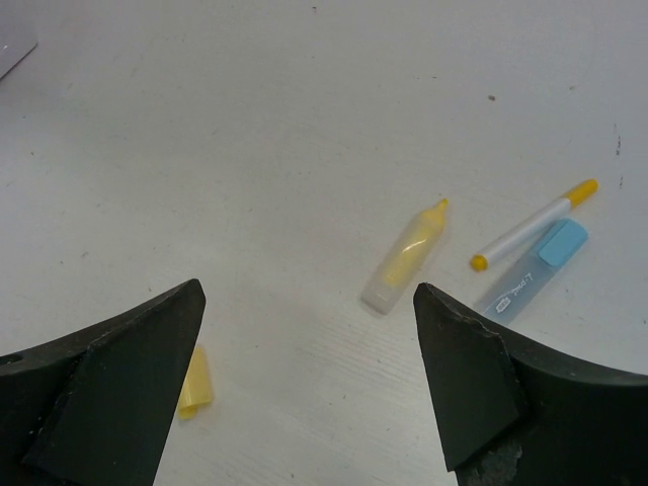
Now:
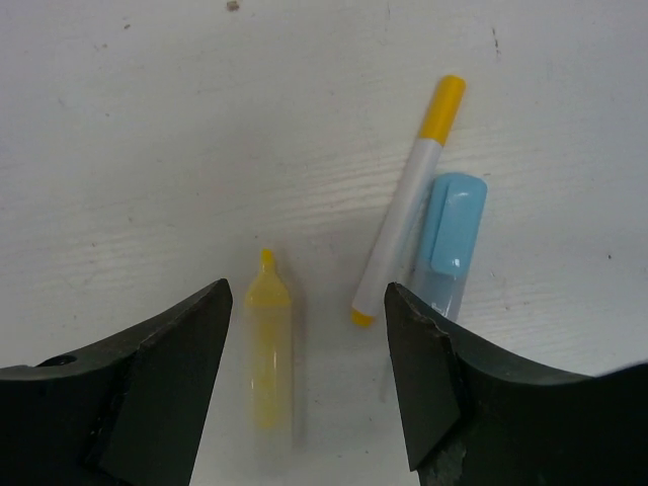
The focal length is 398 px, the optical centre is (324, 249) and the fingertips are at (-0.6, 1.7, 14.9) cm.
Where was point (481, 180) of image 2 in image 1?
[585, 230]
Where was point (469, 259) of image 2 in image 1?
[564, 261]
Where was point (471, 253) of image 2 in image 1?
[567, 259]
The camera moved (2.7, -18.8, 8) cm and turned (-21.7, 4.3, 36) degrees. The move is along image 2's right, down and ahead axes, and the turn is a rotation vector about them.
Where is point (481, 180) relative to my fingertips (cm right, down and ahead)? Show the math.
Same point in image 1: (585, 230)
Lens distortion: small
Without the rotation = (585, 230) rotated by (21.7, -4.3, -36) degrees = (469, -86)
Disparity in y = -86 - 180 = -266 px
Pixels from centre = -86 - 249 = -335 px
Depth = (focal length · move down - pixels from centre · move ahead) / disparity = (398 · (-18.8) - (-335) · 8) / (-266) = (-7482.4 - (-2680)) / (-266) = -4802.4 / (-266) = 18.1 cm
Right of the camera = (x - centre x) · depth / focal length = (481 - 324) · 18.1 / 398 = 7.1 cm
Down from the camera = (y - centre y) · depth / focal length = (180 - 249) · 18.1 / 398 = -3.1 cm
From the fingertips = (right, down, depth) - fingertips = (7.1, -3.1, 18.1) - (-0.6, 1.7, 14.9) = (7.7, -4.8, 3.2) cm
Would the fingertips close on that exact spot? no
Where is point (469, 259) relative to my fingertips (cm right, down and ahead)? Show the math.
Same point in image 1: (564, 261)
Lens distortion: small
Without the rotation = (564, 261) rotated by (21.7, -4.3, -36) degrees = (465, -36)
Disparity in y = -36 - 259 = -295 px
Pixels from centre = -36 - 249 = -285 px
Depth = (focal length · move down - pixels from centre · move ahead) / disparity = (398 · (-18.8) - (-285) · 8) / (-295) = (-7482.4 - (-2280)) / (-295) = -5202.4 / (-295) = 17.6 cm
Right of the camera = (x - centre x) · depth / focal length = (469 - 324) · 17.6 / 398 = 6.4 cm
Down from the camera = (y - centre y) · depth / focal length = (259 - 249) · 17.6 / 398 = 0.4 cm
From the fingertips = (right, down, depth) - fingertips = (6.4, 0.4, 17.6) - (-0.6, 1.7, 14.9) = (7.0, -1.3, 2.7) cm
Would the fingertips close on that exact spot? no
